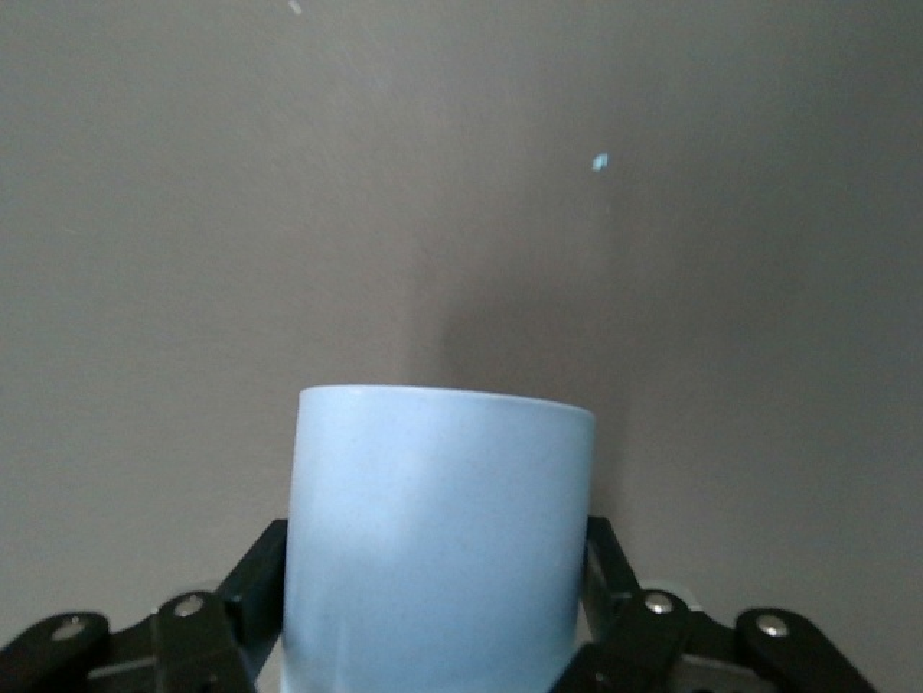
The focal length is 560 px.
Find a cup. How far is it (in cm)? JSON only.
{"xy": [440, 501], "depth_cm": 11.1}
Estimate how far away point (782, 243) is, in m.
0.245
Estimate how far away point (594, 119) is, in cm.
25.0
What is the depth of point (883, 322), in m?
0.241
